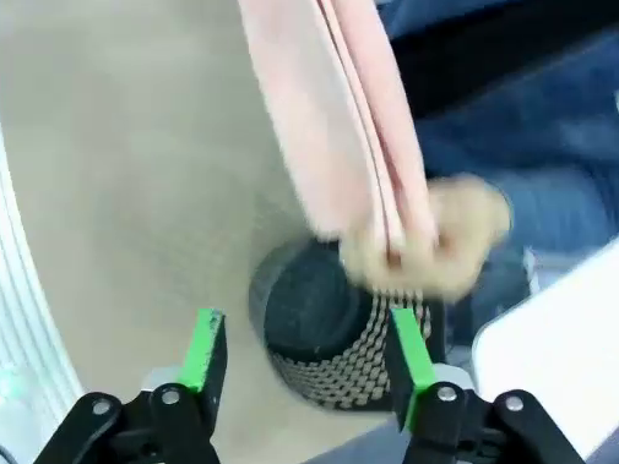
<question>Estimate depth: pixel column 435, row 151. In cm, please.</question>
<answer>64.0 cm</answer>
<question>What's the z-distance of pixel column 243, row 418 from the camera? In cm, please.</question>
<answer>67.4 cm</answer>
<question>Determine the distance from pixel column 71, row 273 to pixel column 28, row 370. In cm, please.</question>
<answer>27.2 cm</answer>
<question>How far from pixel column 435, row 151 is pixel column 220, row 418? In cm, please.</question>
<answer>53.6 cm</answer>
